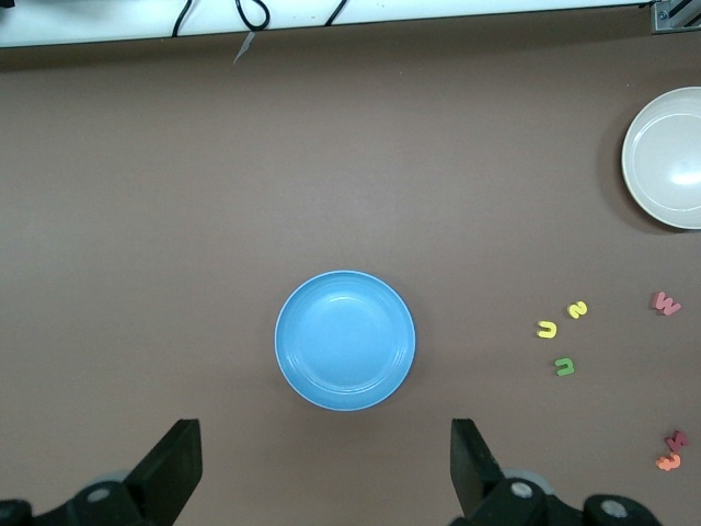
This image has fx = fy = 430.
the blue plate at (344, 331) forward separation from the jaw tips along the approach axis (inches) = 17
